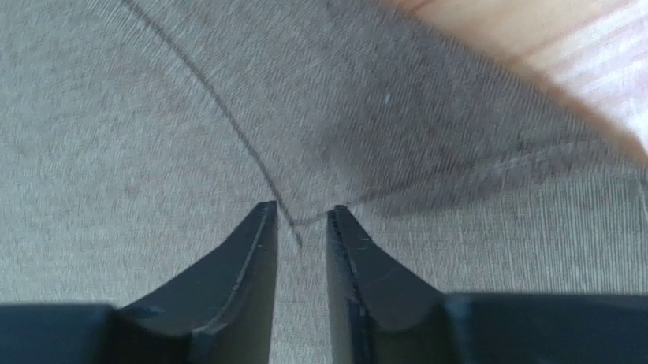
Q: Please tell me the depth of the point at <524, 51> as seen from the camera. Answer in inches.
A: 5.2in.
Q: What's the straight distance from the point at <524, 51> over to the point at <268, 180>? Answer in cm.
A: 9.1cm.
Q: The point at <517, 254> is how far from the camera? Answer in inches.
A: 6.2in.
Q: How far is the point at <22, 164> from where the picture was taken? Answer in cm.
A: 22.1cm.
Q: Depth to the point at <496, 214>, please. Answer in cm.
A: 15.5cm.
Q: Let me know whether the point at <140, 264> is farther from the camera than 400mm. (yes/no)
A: No.
